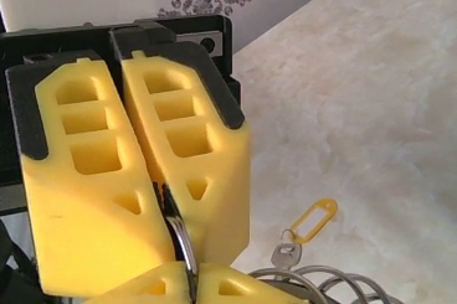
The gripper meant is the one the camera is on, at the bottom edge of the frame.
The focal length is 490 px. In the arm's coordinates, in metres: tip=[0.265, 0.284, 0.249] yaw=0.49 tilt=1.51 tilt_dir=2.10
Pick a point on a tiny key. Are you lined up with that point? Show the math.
Tiny key: pixel (304, 223)
Going straight down, the gripper lands at: (196, 290)
Gap right in the image ~ -0.028 m, ignoring height (the point only appears right of the landing spot because of the viewpoint)
Gap up in the image ~ 0.238 m
Image right, in the arm's axes = (cos(yaw), sin(yaw)) = (cos(0.49), sin(0.49)) = (0.882, 0.471)
Image up, in the arm's axes = (-sin(yaw), cos(yaw)) = (-0.471, 0.882)
Move = gap right * image right + gap up * image up = -0.028 * (0.882, 0.471) + 0.238 * (-0.471, 0.882) = (-0.137, 0.197) m
New position = tip + move = (0.265, 0.284) + (-0.137, 0.197) = (0.128, 0.481) m
Distance to move = sqrt((-0.137)**2 + 0.197**2) = 0.240 m
Lined up (within 0.02 m)? 0.240 >= 0.02, so no
